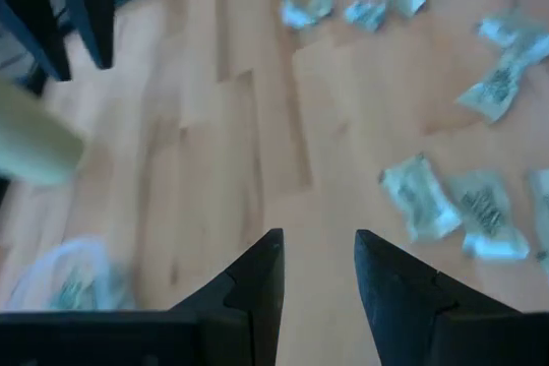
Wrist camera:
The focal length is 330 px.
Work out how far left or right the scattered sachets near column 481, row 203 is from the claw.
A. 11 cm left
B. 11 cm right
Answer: B
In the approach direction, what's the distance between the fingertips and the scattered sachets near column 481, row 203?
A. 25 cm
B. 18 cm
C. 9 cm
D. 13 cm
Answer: C
